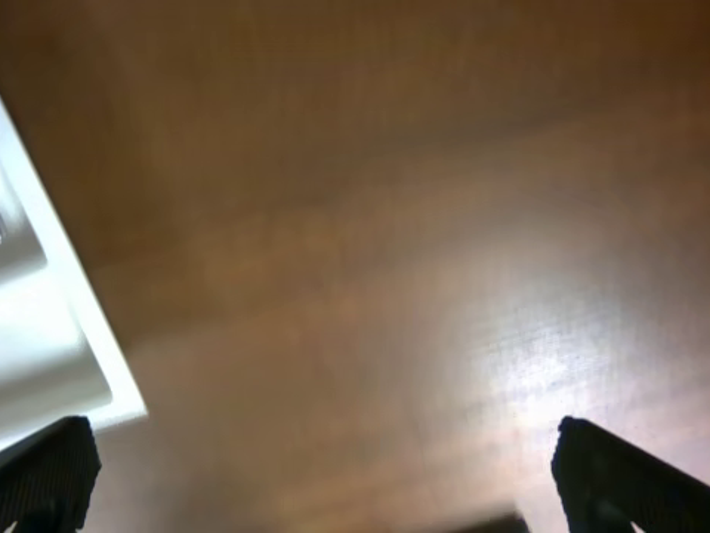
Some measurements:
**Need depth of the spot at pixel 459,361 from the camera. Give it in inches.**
15.3

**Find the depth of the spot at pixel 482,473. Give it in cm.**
41.6

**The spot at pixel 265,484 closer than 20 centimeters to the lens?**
No.

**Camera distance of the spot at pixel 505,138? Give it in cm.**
34.7

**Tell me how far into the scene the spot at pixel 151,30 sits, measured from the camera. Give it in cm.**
30.9

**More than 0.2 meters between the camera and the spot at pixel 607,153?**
Yes.

